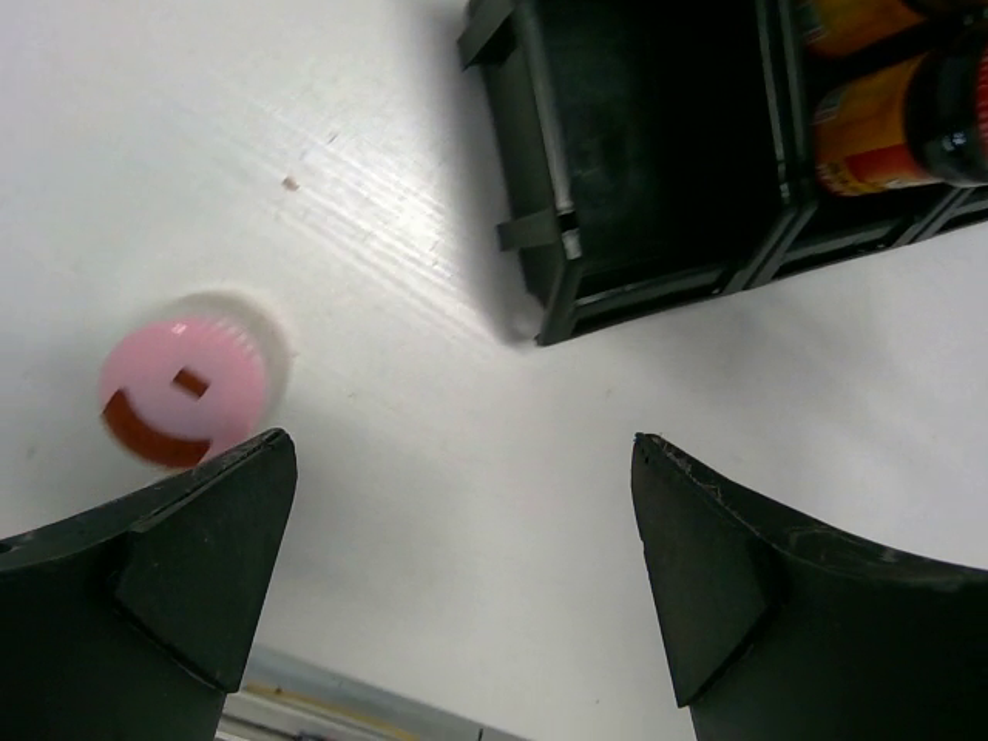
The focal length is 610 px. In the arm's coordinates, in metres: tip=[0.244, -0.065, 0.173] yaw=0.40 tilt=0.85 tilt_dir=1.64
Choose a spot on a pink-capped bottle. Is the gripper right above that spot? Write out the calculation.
Pink-capped bottle: pixel (189, 389)
Where the gripper would land: (360, 381)
Offset right in the picture ~ -0.068 m
Offset up in the picture ~ 0.009 m
Picture right, in the arm's axes = (cos(yaw), sin(yaw)) = (cos(0.40), sin(0.40)) = (0.921, 0.389)
Picture up, in the arm's axes = (-sin(yaw), cos(yaw)) = (-0.389, 0.921)
Move = offset right * picture right + offset up * picture up = -0.068 * (0.921, 0.389) + 0.009 * (-0.389, 0.921) = (-0.066, -0.018) m
Goal = tip + move = (0.244, -0.065) + (-0.066, -0.018) = (0.178, -0.083) m
Length of the move = sqrt((-0.066)**2 + (-0.018)**2) = 0.068 m
Lined up (within 0.02 m)? 0.068 >= 0.02, so no
